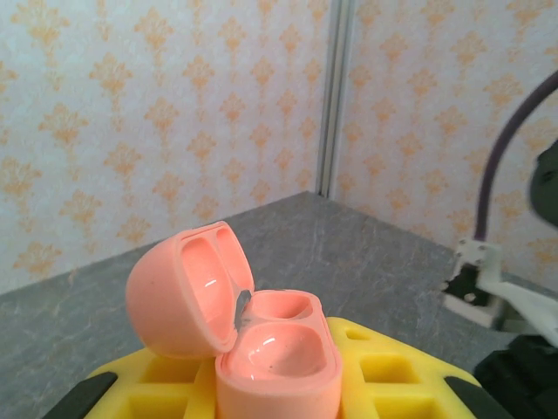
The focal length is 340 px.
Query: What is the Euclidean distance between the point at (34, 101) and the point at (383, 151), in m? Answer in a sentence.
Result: The point at (34, 101) and the point at (383, 151) sit about 0.640 m from each other.
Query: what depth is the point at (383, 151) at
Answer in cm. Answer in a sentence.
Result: The point at (383, 151) sits 76.3 cm from the camera.
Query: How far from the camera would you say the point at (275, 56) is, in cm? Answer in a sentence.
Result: The camera sees the point at (275, 56) at a depth of 67.3 cm.
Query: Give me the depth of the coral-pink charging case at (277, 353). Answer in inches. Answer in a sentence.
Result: The coral-pink charging case at (277, 353) has a depth from the camera of 2.6 in.
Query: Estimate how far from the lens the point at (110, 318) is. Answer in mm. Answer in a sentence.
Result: Seen from the camera, the point at (110, 318) lies at a depth of 443 mm.
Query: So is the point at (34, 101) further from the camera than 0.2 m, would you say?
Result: yes
